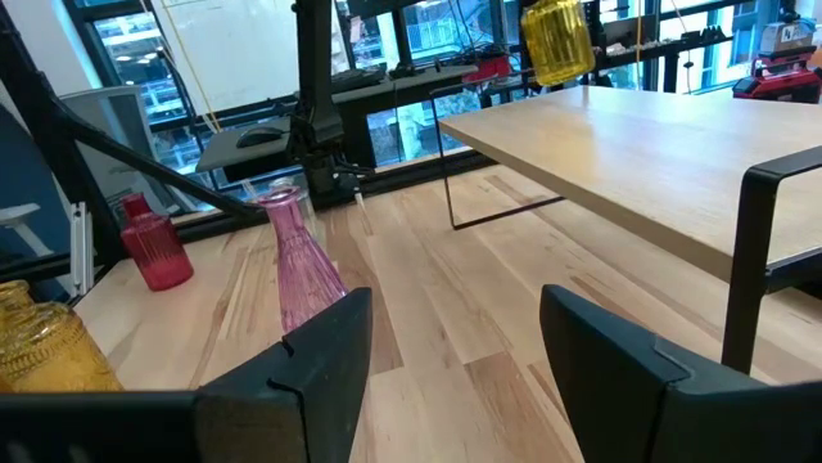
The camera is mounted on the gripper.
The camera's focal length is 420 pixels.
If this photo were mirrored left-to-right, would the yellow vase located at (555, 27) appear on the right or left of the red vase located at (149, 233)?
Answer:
Left
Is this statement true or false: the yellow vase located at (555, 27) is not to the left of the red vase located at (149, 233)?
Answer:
True
